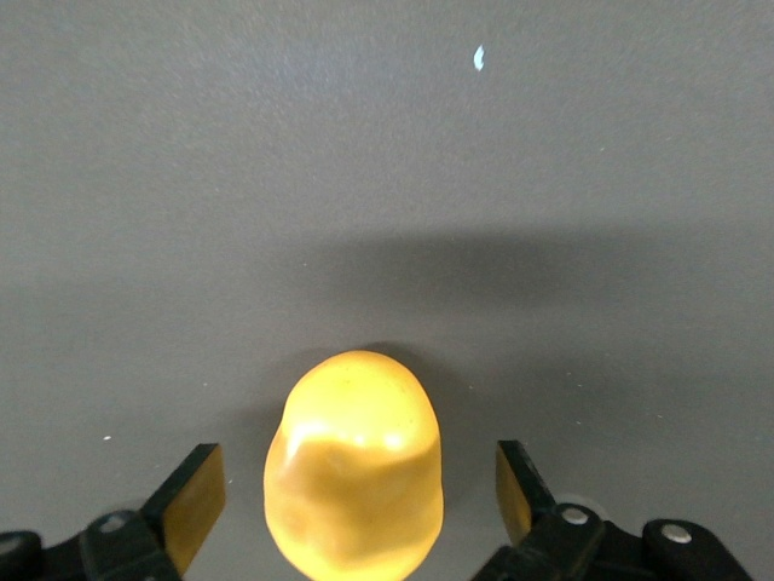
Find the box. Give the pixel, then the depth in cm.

No box visible

